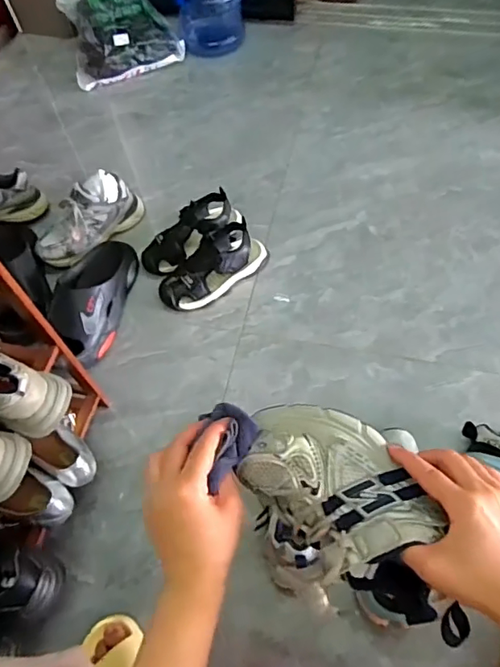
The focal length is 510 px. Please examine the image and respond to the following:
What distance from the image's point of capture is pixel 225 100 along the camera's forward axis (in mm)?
1302

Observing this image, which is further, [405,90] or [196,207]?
[405,90]

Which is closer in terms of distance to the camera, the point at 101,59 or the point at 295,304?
the point at 295,304

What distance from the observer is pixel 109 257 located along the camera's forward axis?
1.023m

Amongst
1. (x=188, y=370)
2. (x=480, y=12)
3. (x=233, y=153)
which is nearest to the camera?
(x=188, y=370)

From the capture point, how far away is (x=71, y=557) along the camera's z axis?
32.58 inches

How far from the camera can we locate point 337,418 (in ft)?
1.418

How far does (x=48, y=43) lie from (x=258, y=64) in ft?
2.210

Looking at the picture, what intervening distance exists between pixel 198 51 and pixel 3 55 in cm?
58.0

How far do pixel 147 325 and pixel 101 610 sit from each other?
1.599ft

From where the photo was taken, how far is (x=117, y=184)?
3.518 feet

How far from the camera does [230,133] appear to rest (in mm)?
1199

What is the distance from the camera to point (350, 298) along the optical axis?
1021 mm

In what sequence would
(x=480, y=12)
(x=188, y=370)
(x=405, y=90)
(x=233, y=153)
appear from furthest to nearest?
(x=480, y=12)
(x=405, y=90)
(x=233, y=153)
(x=188, y=370)

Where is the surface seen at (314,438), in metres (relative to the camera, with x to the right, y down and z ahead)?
(0.054, 0.088, 0.429)

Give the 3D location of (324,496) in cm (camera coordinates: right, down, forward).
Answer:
(6.0, 13.1, 41.4)

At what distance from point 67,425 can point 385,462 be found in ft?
1.904

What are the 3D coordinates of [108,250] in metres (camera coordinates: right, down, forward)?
(-0.286, -0.168, 1.032)

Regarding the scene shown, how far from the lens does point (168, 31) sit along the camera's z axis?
4.473 ft

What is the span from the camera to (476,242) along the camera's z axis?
1050 millimetres

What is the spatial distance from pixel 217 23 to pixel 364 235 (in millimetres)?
736

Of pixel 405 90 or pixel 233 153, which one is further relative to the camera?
pixel 405 90

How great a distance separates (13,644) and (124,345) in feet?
1.613
